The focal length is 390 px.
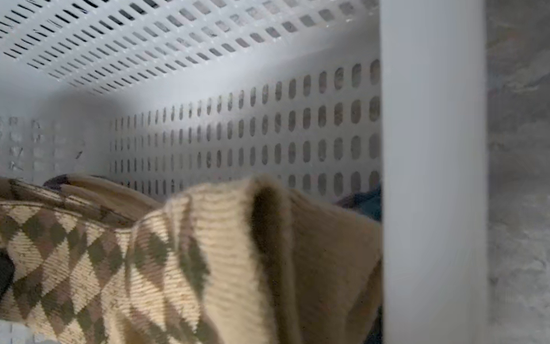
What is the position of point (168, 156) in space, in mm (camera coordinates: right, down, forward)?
(-71, -9, 271)

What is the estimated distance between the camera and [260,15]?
0.650 feet

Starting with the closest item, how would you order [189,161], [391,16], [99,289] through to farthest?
[391,16] < [99,289] < [189,161]

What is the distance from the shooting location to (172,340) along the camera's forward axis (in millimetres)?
173

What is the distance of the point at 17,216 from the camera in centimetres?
26.1

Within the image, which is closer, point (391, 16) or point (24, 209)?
point (391, 16)

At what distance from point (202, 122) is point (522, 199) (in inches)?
7.04

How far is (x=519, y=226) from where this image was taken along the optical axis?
0.451 ft

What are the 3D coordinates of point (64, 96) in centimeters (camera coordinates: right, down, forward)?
(-17.1, -5.6, 33.8)

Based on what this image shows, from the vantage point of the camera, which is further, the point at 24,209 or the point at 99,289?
the point at 24,209

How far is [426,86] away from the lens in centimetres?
7.0

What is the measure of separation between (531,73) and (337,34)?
8.4 cm

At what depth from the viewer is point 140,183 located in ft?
0.968

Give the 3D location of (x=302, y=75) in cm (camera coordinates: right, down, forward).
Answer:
(1.5, -4.4, 19.8)

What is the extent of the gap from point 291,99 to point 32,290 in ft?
0.649

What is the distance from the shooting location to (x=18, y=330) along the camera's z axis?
11.98 inches

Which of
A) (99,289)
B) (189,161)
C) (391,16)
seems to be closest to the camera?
(391,16)

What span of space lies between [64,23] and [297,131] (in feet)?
0.542

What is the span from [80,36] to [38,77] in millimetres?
82

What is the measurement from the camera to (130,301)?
19.7 centimetres

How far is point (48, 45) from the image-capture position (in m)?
0.283

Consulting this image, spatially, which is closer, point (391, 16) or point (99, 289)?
point (391, 16)

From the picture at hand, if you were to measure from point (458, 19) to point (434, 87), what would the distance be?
0.013 metres
